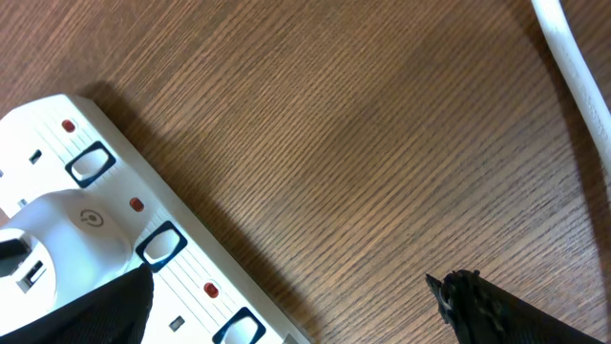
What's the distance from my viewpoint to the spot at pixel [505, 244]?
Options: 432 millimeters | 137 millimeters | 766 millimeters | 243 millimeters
137 millimeters
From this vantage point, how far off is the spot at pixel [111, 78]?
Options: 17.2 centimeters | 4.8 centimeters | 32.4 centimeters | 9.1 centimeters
17.2 centimeters
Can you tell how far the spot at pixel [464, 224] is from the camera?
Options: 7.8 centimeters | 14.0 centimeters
14.0 centimeters
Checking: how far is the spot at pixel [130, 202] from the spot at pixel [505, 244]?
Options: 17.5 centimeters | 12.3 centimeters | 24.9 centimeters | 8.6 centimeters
17.5 centimeters
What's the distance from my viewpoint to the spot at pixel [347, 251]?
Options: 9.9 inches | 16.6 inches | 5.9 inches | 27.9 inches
5.9 inches
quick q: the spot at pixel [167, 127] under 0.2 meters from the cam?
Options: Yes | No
Yes
